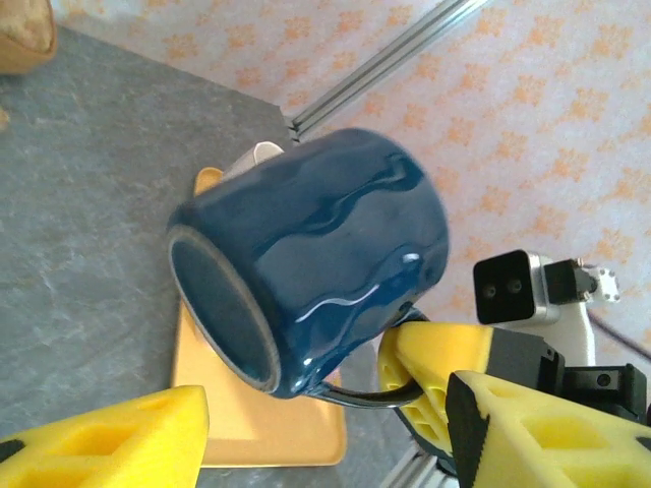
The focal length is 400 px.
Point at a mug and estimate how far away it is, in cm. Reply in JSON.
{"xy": [316, 259], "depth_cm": 12.3}
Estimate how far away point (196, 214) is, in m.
0.125
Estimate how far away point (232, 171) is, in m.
0.513
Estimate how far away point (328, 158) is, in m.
0.145
